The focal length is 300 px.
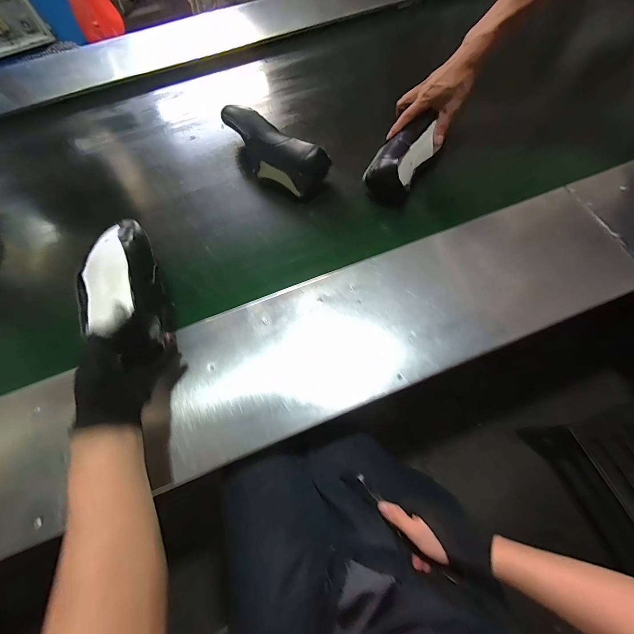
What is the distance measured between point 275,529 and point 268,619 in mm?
90

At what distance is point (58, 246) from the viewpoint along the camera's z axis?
1668 millimetres

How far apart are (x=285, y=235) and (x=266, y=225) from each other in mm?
46

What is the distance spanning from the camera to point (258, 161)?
62.7 cm

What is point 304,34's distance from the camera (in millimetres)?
1261

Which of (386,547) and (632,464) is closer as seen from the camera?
(386,547)

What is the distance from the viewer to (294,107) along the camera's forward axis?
77.7cm

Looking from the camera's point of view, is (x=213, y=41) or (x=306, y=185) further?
(x=213, y=41)

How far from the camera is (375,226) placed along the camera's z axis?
26.15 inches

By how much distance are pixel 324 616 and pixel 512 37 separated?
2270 millimetres

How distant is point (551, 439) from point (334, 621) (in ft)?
3.31

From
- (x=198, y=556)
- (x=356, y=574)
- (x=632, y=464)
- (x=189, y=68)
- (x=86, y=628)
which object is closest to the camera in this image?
(x=86, y=628)

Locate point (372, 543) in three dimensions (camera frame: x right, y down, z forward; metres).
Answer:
(0.079, 0.324, 0.432)

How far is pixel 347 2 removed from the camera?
3.792 ft

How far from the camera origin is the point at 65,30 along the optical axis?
5.121 feet

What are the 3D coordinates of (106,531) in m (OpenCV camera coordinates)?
(-0.185, 0.189, 0.265)

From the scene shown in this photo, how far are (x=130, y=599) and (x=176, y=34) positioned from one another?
1447 millimetres

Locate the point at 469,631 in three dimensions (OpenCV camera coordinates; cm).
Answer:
(18.4, 37.9, 36.2)

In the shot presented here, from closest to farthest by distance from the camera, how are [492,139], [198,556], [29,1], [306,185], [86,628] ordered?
[86,628], [198,556], [306,185], [492,139], [29,1]

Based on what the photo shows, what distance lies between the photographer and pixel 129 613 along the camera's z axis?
24.3 centimetres

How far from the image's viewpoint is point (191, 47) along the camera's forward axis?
1057 millimetres

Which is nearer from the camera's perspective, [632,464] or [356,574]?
[356,574]

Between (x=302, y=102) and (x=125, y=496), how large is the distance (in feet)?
2.90
